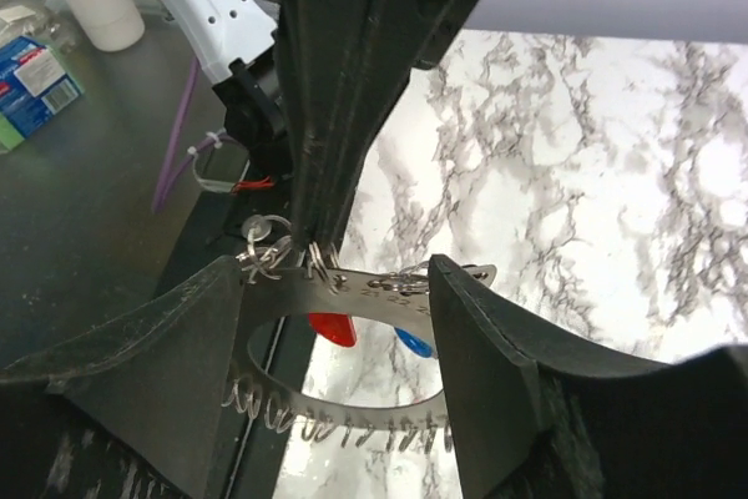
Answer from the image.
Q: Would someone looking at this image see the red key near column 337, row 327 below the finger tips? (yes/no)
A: yes
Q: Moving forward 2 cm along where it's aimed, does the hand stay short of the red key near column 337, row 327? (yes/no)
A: no
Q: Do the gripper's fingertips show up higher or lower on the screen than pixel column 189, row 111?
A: lower
